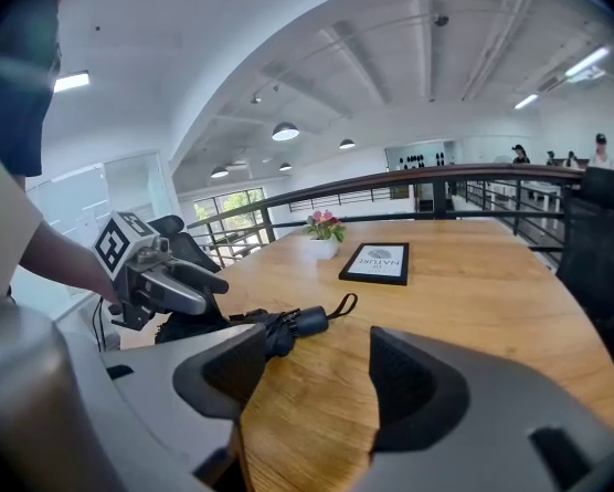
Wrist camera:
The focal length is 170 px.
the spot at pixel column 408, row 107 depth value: 3536mm.
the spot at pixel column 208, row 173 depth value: 4644mm.
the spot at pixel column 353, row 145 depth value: 4891mm.
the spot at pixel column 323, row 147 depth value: 5319mm.
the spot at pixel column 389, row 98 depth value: 3599mm.
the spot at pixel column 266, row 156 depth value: 5438mm.
